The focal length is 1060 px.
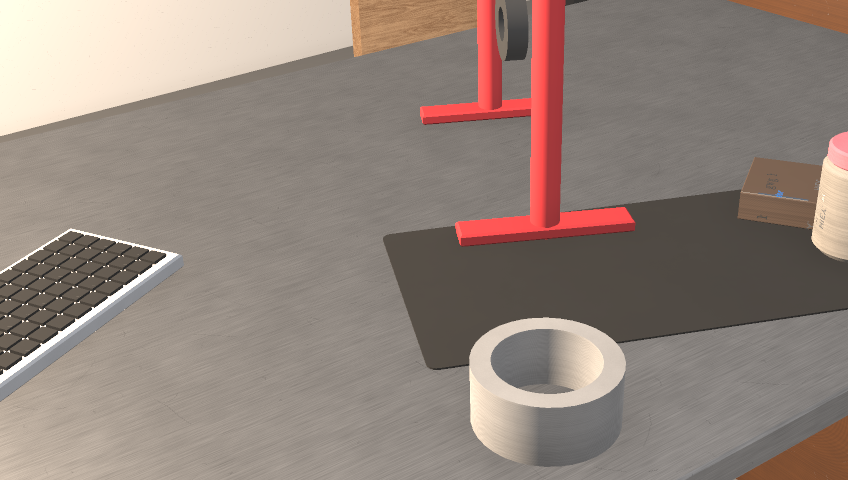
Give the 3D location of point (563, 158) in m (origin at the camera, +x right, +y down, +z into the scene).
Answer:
(0.147, -0.086, 1.119)

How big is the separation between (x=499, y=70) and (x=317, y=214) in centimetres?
30.0

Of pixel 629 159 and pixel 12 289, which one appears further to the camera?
pixel 629 159

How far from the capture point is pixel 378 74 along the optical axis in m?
1.37

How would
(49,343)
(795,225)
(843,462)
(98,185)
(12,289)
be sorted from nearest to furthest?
1. (49,343)
2. (12,289)
3. (795,225)
4. (98,185)
5. (843,462)

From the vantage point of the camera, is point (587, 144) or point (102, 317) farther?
point (587, 144)

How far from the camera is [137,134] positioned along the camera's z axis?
4.012 ft

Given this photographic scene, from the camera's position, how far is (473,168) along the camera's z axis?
43.54 inches

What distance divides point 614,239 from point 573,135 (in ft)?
0.80

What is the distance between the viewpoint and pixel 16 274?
91.2cm

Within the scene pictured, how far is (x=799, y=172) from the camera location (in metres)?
1.00

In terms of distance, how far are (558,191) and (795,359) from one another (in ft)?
0.84

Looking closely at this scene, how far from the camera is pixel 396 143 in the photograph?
3.842 feet

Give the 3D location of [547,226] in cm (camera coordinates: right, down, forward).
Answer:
(11.1, -1.2, 95.6)

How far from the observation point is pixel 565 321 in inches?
29.84

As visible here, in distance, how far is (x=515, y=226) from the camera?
0.96 m

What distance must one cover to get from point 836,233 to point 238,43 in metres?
3.21

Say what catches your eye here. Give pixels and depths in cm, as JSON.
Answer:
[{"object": "box", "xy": [780, 193], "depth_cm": 96.4}]
